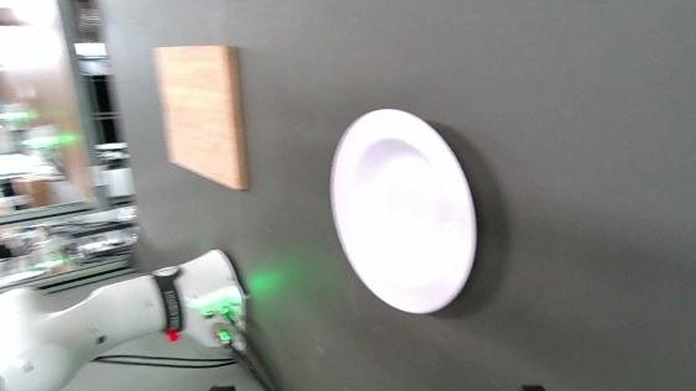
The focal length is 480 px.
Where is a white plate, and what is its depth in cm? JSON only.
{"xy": [400, 193], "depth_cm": 52.6}
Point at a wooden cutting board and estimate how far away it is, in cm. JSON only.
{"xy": [196, 76], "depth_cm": 87.1}
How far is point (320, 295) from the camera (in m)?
0.732
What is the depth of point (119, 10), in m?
1.154
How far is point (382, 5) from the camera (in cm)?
50.1
